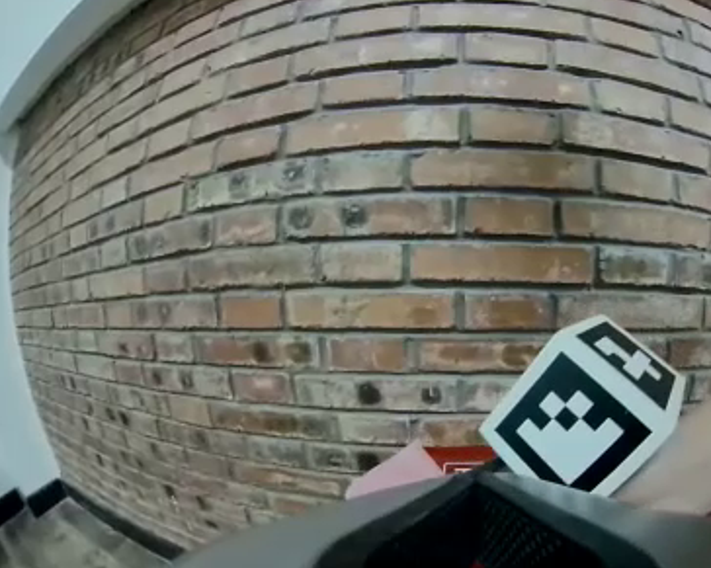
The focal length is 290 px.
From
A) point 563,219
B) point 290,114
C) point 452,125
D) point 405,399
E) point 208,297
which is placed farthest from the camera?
point 208,297

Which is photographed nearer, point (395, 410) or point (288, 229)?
point (395, 410)

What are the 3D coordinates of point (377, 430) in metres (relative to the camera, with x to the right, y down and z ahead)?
(0.023, 0.211, 0.400)

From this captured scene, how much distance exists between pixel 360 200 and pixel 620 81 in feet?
1.293

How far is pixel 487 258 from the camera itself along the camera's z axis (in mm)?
337

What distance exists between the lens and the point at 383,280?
0.384m

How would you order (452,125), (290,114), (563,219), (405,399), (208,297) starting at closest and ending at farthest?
1. (563,219)
2. (452,125)
3. (405,399)
4. (290,114)
5. (208,297)

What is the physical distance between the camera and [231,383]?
48.7cm

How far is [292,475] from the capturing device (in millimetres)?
464

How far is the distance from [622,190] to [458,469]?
418 mm

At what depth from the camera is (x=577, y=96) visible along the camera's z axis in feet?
0.939

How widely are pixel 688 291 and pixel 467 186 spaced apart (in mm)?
344

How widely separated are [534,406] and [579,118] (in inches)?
15.24

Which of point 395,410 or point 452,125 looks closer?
point 452,125

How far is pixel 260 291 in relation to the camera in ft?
1.481

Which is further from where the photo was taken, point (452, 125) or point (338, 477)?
point (338, 477)

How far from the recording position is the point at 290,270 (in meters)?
0.432

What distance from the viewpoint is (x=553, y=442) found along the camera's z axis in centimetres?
9.1

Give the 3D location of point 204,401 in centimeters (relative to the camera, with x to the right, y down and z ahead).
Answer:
(-28.1, 19.5, 51.6)

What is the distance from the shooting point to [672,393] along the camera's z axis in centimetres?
7.2

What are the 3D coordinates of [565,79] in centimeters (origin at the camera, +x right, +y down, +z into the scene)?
(24.4, -28.9, 29.1)

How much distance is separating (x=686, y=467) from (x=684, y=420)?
0.024 meters

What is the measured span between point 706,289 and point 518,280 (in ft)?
0.955
